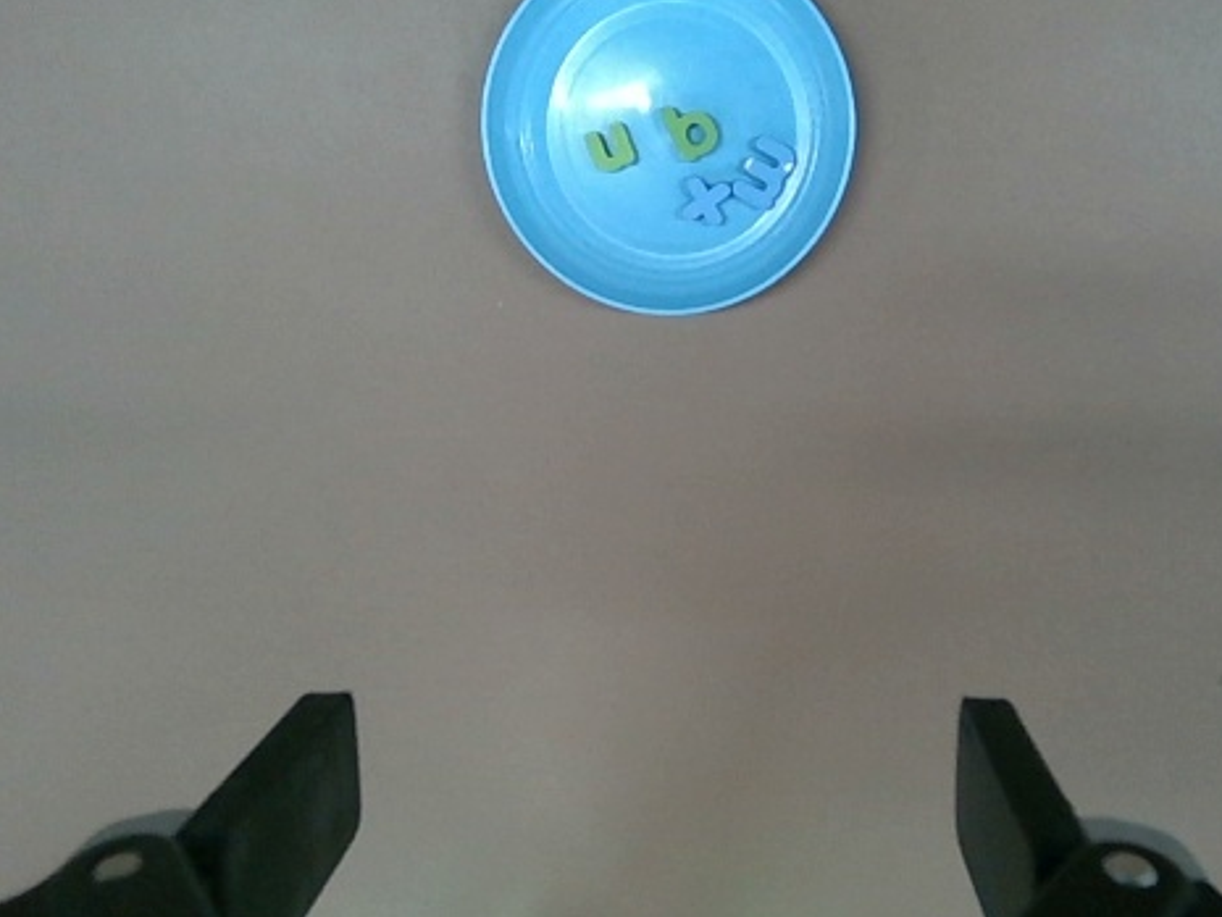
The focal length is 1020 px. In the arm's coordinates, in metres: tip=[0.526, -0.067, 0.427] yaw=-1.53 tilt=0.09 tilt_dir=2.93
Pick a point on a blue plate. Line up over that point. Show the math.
Blue plate: at (668, 85)
Where the gripper would land: (720, 345)
Error right in the image: about -0.026 m
Error up in the image: about 0.145 m
Image right, in the arm's axes = (cos(yaw), sin(yaw)) = (cos(-1.53), sin(-1.53)) = (0.041, -0.999)
Image up, in the arm's axes = (-sin(yaw), cos(yaw)) = (0.999, 0.041)
Move = error right * image right + error up * image up = -0.026 * (0.041, -0.999) + 0.145 * (0.999, 0.041) = (0.144, 0.032) m
Goal = tip + move = (0.526, -0.067) + (0.144, 0.032) = (0.670, -0.035) m
Length of the move = sqrt(0.144^2 + 0.032^2) = 0.148 m
Lined up before the move (within 0.02 m)? 0.148 >= 0.02, so no
